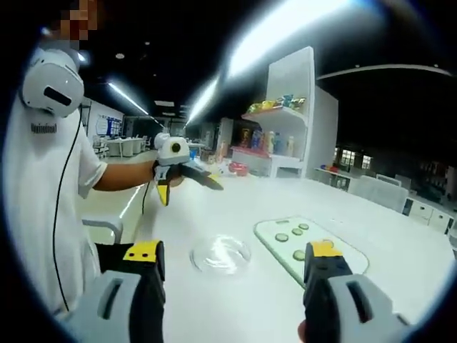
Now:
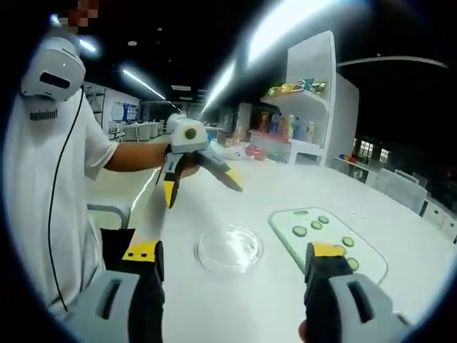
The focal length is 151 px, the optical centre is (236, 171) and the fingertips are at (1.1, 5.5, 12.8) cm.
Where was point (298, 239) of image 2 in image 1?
[281, 244]
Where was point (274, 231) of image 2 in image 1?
[259, 239]
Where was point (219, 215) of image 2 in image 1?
[208, 226]
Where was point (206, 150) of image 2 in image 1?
[189, 162]
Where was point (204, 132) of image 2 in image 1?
[187, 147]
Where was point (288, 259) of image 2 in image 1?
[275, 263]
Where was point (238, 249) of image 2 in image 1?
[228, 255]
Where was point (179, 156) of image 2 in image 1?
[167, 168]
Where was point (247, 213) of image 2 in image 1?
[233, 223]
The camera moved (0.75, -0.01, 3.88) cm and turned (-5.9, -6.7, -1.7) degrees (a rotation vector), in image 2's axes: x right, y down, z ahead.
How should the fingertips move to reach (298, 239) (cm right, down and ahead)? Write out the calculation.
Match in image 1: (281, 244)
Lens distortion: too large to triangulate
Depth ~ 25.7 cm
Right of the camera ~ 12.2 cm
Down from the camera ~ 13.2 cm
From the fingertips = (right, down, depth) - fingertips = (12.2, 13.2, 25.7) - (1.1, 5.5, 12.8) = (11.1, 7.7, 12.9) cm
Between the fingers? no
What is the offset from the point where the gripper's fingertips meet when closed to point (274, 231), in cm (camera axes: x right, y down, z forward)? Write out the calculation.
Match in image 1: (259, 239)
Lens distortion: small
Without the rotation = (259, 239) rotated by (5.9, 6.7, 1.7) degrees = (274, 223)
Shift in y = 223 - 231 = -8 px, too small to triangulate
Depth ~ 28.6 cm
Right of the camera ~ 7.8 cm
Down from the camera ~ 12.3 cm
From the fingertips = (right, down, depth) - fingertips = (7.8, 12.3, 28.6) - (1.1, 5.5, 12.8) = (6.7, 6.8, 15.8) cm
Between the fingers? no
